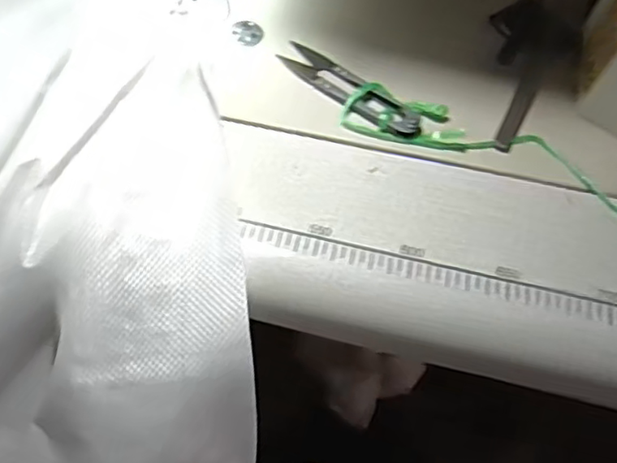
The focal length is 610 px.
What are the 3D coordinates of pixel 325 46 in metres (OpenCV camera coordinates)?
(0.009, -0.119, 0.405)

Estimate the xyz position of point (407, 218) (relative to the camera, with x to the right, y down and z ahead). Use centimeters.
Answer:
(5.3, -0.7, 35.1)

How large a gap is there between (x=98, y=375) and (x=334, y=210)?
0.15 metres

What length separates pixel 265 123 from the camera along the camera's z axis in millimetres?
366

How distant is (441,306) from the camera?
1.085ft

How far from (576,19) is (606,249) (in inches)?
6.43

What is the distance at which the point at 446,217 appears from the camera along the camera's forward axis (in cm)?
35.4

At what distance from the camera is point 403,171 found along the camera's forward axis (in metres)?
0.36

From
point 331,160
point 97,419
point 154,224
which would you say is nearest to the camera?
point 97,419

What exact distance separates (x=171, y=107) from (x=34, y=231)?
108 mm

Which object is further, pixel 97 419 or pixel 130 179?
pixel 130 179

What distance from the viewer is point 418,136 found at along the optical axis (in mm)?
376

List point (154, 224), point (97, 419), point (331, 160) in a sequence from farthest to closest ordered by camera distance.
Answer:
point (331, 160) > point (154, 224) > point (97, 419)

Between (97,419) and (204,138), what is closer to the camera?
(97,419)

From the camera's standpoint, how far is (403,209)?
1.158 ft

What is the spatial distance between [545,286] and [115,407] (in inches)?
9.07

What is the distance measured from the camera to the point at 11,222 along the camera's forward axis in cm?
31.7

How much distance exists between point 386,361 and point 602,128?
0.731 ft

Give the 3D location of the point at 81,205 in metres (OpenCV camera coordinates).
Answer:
(-0.126, -0.015, 0.325)

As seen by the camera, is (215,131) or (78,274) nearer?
(78,274)

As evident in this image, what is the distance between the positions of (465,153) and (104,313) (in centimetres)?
22.7

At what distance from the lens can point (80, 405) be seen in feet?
0.99

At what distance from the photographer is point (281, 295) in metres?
0.32
